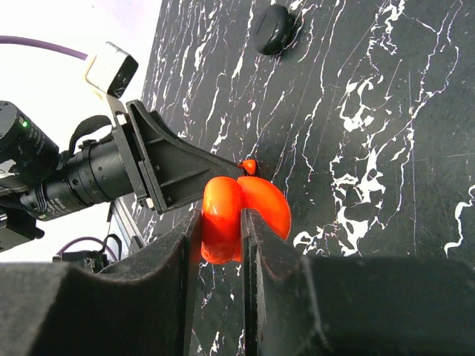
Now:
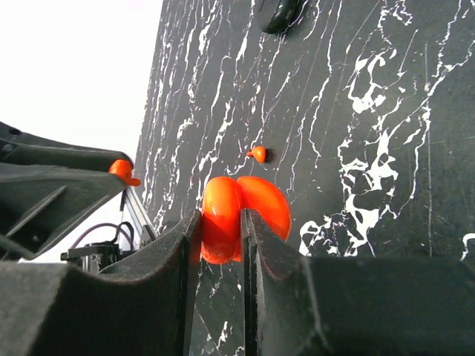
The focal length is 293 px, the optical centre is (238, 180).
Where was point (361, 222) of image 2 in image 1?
[351, 232]
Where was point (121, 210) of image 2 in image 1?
[108, 221]
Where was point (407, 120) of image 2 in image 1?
[394, 139]
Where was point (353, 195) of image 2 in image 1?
[344, 207]
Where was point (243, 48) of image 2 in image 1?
[238, 67]
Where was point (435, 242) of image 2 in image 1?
[419, 251]
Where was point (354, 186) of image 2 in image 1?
[345, 199]
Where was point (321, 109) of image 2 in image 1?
[314, 127]
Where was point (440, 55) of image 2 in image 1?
[422, 82]
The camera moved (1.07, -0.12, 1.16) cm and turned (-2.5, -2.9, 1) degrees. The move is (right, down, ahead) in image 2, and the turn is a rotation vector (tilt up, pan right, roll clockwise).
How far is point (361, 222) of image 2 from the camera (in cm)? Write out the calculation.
Match in image 1: (351, 232)
Lens distortion: small
Without the rotation = (351, 232) rotated by (2.5, 2.9, -1) degrees = (368, 218)
Shift in x = 368 - 361 = 7 px, too small to triangulate
Depth by eye ≈ 20.6 cm
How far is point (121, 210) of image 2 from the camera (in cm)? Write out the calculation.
Match in image 1: (108, 221)
Lens distortion: small
Without the rotation = (108, 221) rotated by (2.5, 2.9, -1) degrees = (127, 209)
Shift in x = 127 - 121 = 6 px, too small to triangulate
Depth by eye ≈ 80.7 cm
